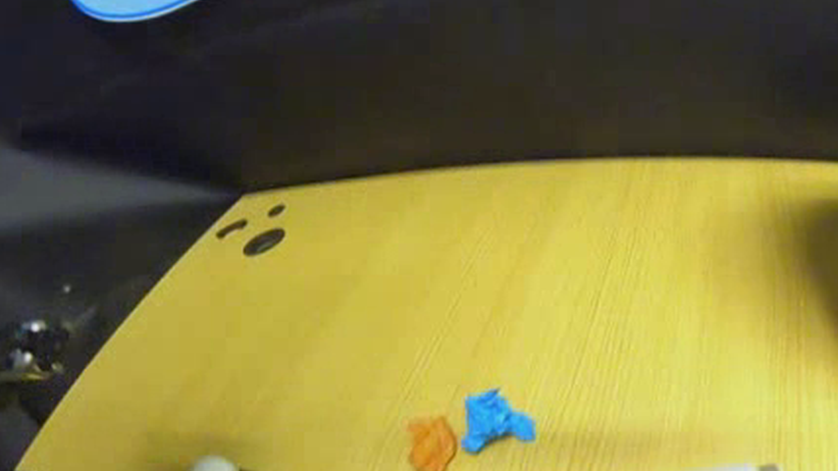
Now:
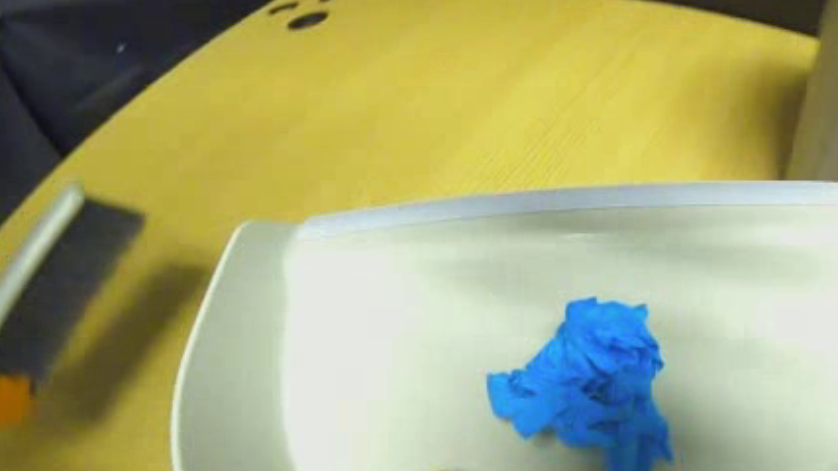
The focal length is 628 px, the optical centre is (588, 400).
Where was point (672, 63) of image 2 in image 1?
[682, 221]
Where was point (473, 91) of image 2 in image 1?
[488, 295]
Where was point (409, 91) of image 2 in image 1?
[416, 306]
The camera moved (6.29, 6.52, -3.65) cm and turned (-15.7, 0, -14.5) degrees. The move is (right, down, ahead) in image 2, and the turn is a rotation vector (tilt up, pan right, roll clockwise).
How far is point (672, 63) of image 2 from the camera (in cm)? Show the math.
In image 1: (682, 221)
Lens distortion: too large to triangulate
Depth by eye: about 49.4 cm
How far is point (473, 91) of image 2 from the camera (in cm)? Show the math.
In image 1: (488, 295)
Lens distortion: too large to triangulate
Depth by eye: about 47.7 cm
